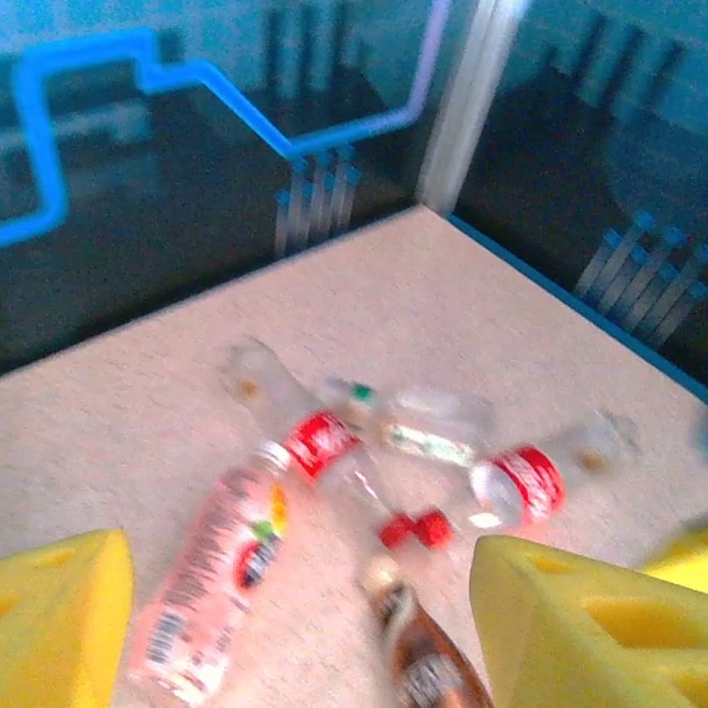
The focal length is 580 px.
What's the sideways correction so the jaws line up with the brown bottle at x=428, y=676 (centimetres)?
8.7 right
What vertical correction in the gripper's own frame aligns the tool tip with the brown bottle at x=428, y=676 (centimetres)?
29.2 down
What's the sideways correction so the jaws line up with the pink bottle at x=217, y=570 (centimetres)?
5.9 left
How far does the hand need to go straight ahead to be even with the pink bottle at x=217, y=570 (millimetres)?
227
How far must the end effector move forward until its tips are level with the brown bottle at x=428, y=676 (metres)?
0.175
